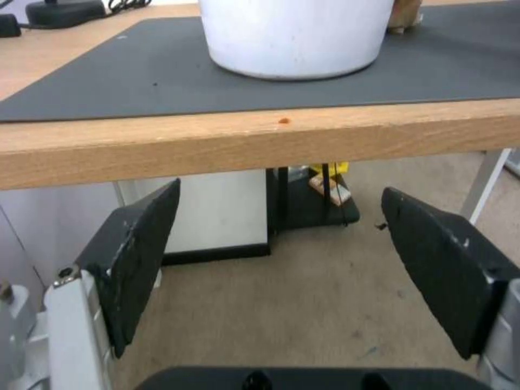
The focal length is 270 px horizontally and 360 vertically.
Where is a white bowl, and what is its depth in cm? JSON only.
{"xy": [259, 38], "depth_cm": 22.0}
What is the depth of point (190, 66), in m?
0.285
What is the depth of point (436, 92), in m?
0.215
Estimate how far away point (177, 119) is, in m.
0.198
